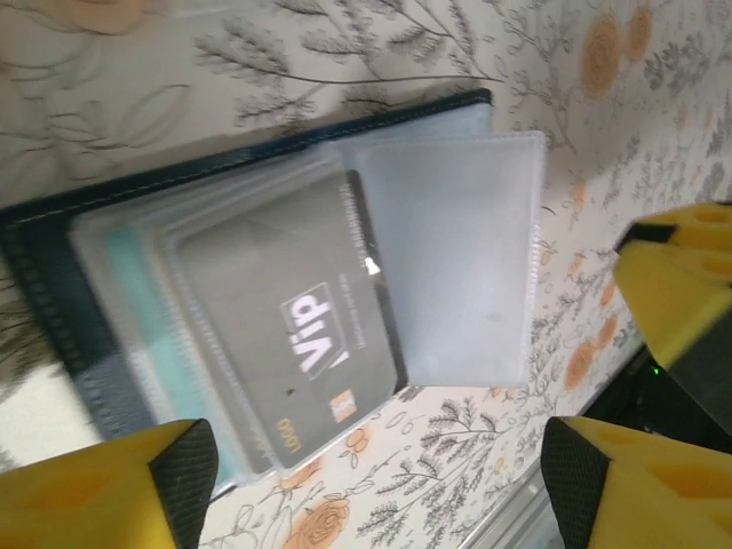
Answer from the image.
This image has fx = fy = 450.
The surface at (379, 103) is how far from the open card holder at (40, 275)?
4.1 in
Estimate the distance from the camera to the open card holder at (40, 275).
3.7 in
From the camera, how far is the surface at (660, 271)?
5.8 in
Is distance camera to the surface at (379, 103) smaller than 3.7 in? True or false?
false
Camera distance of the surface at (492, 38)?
6.6 in
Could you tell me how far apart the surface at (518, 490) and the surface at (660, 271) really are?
8.9 in
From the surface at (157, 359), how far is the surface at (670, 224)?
7.0 in
